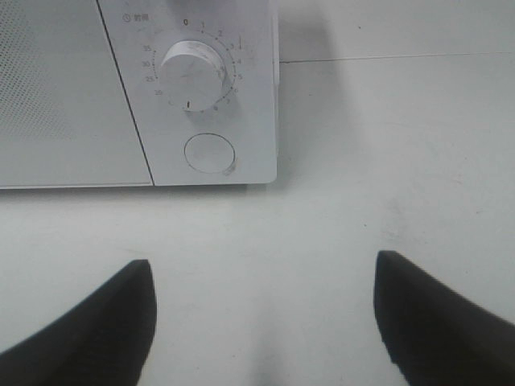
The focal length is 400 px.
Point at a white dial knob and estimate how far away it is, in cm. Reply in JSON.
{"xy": [191, 70], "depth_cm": 22.3}
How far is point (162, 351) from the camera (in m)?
0.216
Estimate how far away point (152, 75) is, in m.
0.244
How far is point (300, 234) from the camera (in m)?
0.280
